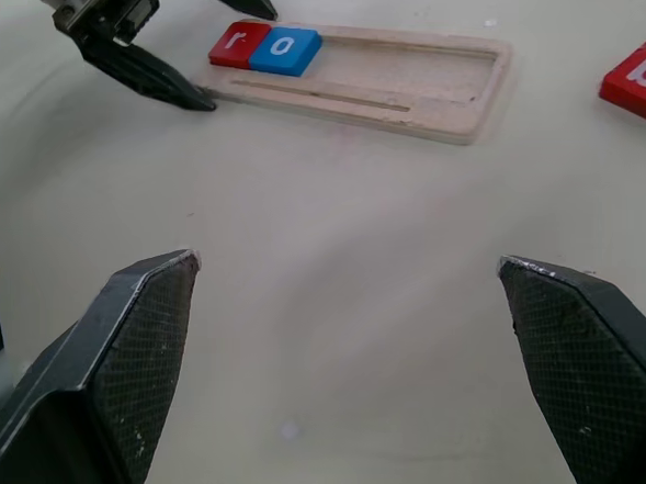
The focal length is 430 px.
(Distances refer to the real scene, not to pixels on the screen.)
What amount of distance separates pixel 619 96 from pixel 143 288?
18.0 centimetres

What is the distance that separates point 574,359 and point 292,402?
93mm

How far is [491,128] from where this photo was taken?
6.78 inches

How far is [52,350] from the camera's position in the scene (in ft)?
0.198

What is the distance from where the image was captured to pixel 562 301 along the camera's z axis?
0.255 ft

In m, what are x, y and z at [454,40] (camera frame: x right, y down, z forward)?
(0.060, -0.092, 0.199)

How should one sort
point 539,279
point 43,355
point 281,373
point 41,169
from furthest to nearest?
1. point 41,169
2. point 281,373
3. point 539,279
4. point 43,355

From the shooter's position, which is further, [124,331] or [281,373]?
[281,373]

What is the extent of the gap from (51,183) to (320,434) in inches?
8.22

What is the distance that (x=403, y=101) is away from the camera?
193 mm

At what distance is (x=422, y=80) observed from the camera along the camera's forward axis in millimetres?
198

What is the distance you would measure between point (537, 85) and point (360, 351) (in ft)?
0.416

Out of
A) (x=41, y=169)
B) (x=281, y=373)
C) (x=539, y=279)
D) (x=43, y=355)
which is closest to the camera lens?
(x=43, y=355)

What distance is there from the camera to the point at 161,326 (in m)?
0.076

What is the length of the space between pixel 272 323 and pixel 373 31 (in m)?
0.156

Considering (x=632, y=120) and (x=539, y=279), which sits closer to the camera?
(x=539, y=279)

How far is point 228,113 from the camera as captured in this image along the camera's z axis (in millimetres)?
229

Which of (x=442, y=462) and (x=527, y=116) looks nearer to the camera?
(x=442, y=462)

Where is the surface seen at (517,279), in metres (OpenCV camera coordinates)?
(0.042, 0.008, 0.094)

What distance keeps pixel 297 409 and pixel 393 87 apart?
0.146m

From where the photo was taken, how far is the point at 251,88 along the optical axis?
0.231m

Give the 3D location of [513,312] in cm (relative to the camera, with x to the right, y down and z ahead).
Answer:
(4.2, 1.5, 9.6)

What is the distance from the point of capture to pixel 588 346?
70 mm
